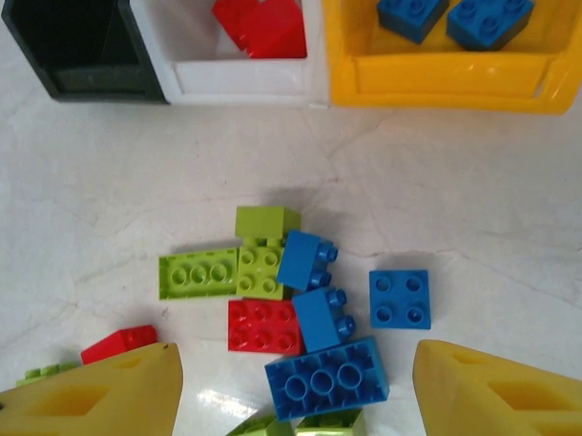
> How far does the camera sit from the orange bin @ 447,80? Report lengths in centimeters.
I'd estimate 19.1 cm.
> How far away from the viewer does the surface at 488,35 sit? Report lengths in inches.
It's 8.0 in away.
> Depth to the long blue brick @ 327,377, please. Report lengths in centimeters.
Depth: 21.1 cm.
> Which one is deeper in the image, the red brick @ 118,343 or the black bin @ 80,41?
That would be the black bin.
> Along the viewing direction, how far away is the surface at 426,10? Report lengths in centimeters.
About 21.7 cm.
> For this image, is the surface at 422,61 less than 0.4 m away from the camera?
Yes.
